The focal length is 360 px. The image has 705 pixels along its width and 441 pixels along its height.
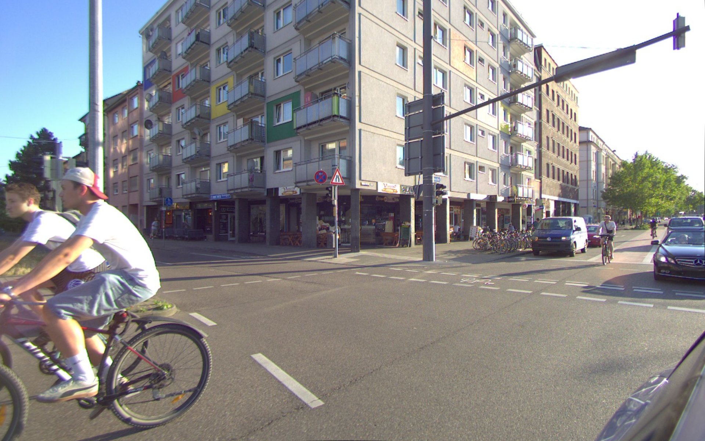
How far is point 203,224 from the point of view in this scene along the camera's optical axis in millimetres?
30893

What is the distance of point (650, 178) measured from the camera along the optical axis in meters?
59.6

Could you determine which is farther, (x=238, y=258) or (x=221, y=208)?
(x=221, y=208)

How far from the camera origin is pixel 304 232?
2074 centimetres

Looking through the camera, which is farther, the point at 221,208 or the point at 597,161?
the point at 597,161

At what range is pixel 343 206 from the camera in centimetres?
2550

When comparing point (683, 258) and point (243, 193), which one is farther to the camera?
point (243, 193)

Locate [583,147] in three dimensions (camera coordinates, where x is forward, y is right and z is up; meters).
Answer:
(66.27, 42.84, 12.11)

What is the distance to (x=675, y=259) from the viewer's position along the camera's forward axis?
30.9 feet

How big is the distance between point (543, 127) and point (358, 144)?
32234 millimetres

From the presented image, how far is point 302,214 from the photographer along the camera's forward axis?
2085 cm

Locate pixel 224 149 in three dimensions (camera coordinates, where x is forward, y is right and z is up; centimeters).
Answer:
(2662, -903, 473)

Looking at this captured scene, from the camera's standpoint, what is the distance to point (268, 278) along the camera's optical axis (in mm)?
10556

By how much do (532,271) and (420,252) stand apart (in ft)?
22.4

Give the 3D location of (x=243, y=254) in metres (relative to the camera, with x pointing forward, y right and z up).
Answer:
(18.99, -5.44, -1.91)

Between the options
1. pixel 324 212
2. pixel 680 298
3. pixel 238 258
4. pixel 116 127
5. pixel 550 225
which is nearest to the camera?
pixel 680 298

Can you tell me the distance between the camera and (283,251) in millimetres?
19232

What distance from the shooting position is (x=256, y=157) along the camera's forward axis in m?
25.1

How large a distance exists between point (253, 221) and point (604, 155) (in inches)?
2778

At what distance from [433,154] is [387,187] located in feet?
15.4

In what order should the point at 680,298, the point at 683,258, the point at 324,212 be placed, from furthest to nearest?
1. the point at 324,212
2. the point at 683,258
3. the point at 680,298

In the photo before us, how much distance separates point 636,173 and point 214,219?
68.3m

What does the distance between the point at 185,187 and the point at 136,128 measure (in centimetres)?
1570
